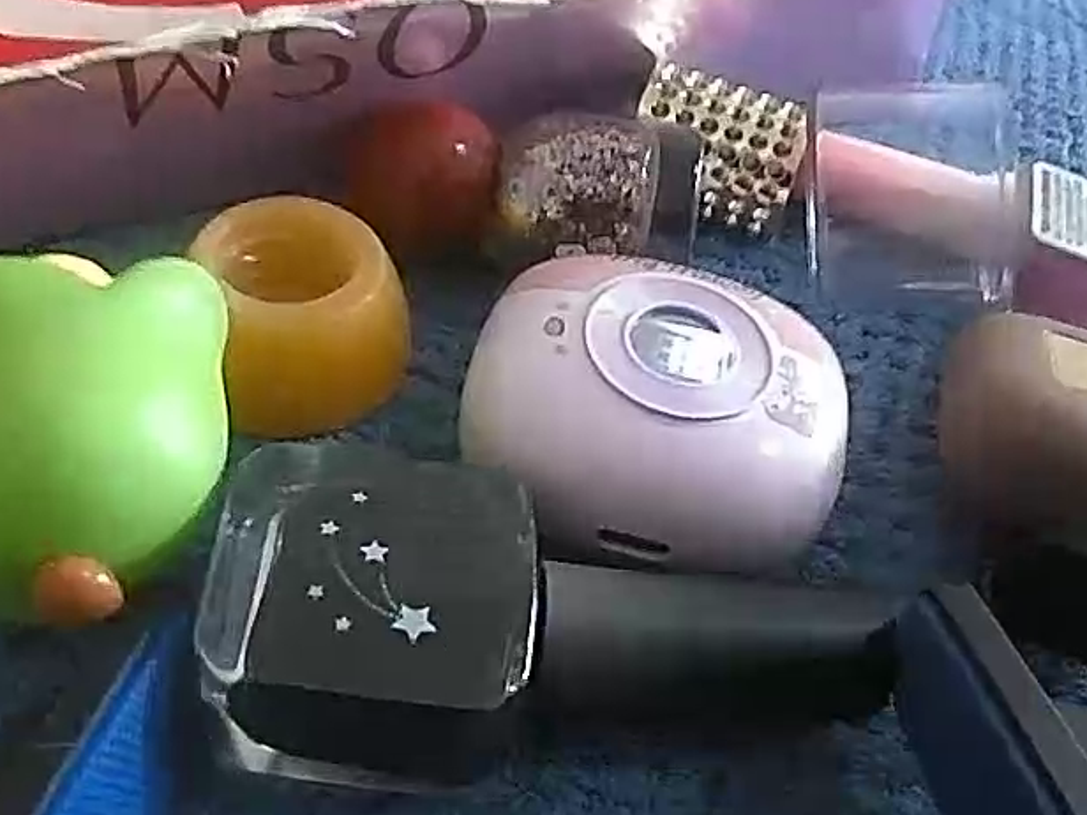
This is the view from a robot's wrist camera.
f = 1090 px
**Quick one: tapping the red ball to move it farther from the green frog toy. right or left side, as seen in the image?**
Left.

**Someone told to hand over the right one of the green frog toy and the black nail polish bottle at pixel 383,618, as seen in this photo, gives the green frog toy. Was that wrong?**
Yes.

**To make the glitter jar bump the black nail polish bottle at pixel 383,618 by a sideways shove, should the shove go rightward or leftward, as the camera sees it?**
Leftward.

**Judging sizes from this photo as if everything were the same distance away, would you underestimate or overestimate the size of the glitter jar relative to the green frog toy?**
Underestimate.

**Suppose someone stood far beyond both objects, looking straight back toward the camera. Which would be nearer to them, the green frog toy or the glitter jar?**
The glitter jar.

